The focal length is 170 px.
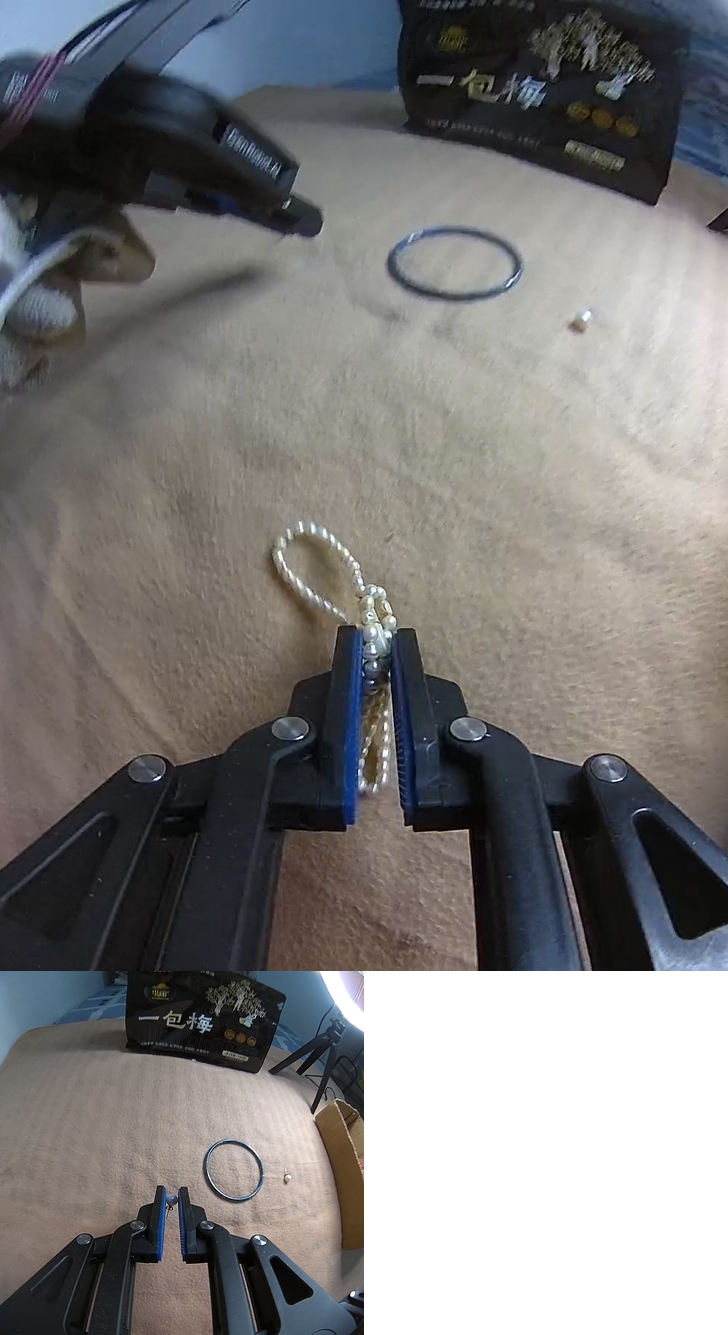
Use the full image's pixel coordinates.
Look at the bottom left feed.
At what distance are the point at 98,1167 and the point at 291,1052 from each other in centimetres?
63.6

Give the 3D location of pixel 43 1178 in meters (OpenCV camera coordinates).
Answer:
(-0.138, 0.028, 0.132)

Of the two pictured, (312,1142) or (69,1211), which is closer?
(69,1211)

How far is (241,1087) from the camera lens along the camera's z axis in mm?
242

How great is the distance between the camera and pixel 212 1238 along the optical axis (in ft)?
0.236

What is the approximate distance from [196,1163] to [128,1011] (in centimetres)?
22.7

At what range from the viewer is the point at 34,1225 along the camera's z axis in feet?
0.362

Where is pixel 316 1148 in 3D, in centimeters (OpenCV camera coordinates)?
(22.7, -0.6, 22.7)

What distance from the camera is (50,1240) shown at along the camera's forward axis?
0.110m

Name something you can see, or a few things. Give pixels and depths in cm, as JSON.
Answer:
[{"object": "pearl stud earring", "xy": [171, 1200], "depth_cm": 13.2}, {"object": "tan blanket", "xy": [85, 1127], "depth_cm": 16.5}]

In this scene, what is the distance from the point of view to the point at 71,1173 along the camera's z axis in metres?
0.142

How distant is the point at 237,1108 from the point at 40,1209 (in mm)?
259

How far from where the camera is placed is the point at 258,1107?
0.231 meters

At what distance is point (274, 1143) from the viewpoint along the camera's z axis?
208 mm

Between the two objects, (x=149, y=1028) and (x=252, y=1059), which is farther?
(x=252, y=1059)

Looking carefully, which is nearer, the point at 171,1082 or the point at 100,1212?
the point at 100,1212

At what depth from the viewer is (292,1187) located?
7.28 inches

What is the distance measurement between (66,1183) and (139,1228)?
4.28 inches
